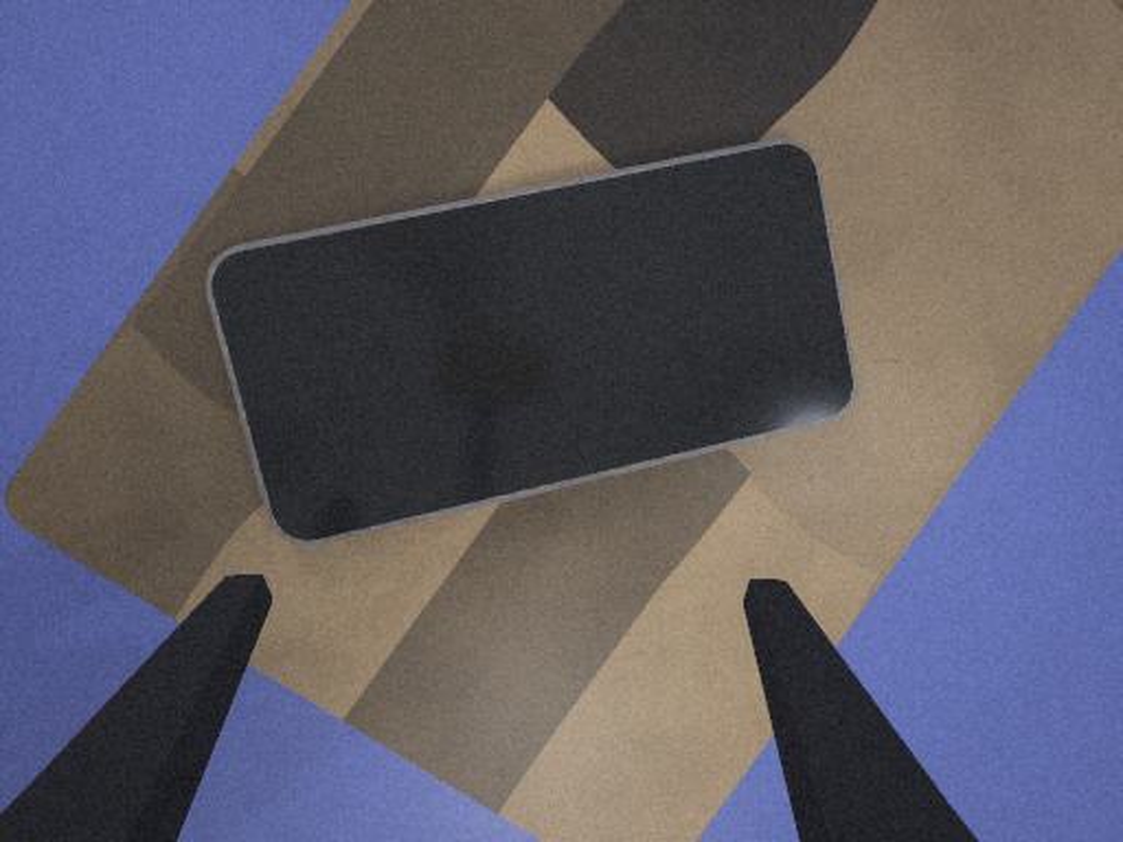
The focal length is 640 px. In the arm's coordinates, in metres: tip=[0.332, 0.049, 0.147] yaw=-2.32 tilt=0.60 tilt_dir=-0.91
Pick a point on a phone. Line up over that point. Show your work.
Phone: pixel (534, 338)
Where the gripper would land if lowered straight down: (503, 525)
Error right in the image: about 0.007 m
Error up in the image: about 0.049 m
Image right, in the arm's axes = (cos(yaw), sin(yaw)) = (cos(-2.32), sin(-2.32)) = (-0.681, -0.732)
Image up, in the arm's axes = (-sin(yaw), cos(yaw)) = (0.732, -0.681)
Move = error right * image right + error up * image up = 0.007 * (-0.681, -0.732) + 0.049 * (0.732, -0.681) = (0.031, -0.038) m
Goal = tip + move = (0.332, 0.049) + (0.031, -0.038) = (0.363, 0.011) m
Length of the move = sqrt(0.031^2 + (-0.038)^2) = 0.049 m
Lined up to begin with (within 0.02 m)? 0.049 >= 0.02, so no
